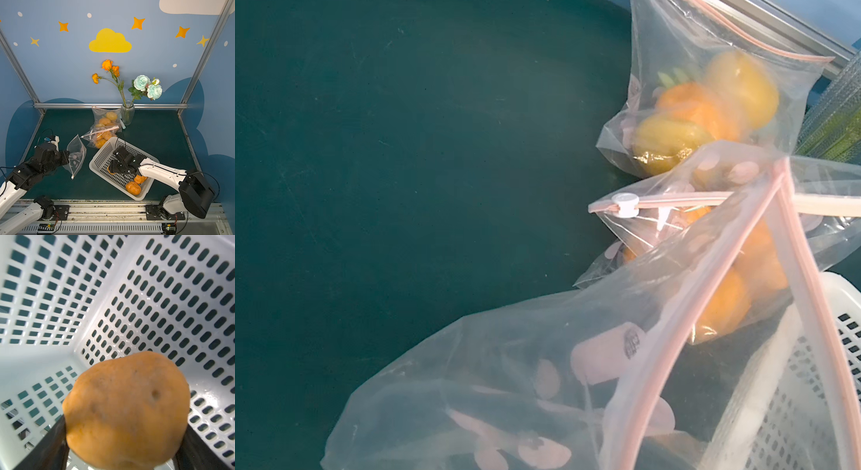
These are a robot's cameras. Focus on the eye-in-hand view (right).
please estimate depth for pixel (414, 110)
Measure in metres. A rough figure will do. 0.36 m
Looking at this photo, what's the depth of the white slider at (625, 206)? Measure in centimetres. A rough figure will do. 28 cm
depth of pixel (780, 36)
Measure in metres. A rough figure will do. 0.45 m
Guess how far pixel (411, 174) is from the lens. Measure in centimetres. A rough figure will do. 34 cm
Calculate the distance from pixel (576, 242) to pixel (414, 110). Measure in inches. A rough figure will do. 6 in
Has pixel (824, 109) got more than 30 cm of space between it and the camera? Yes
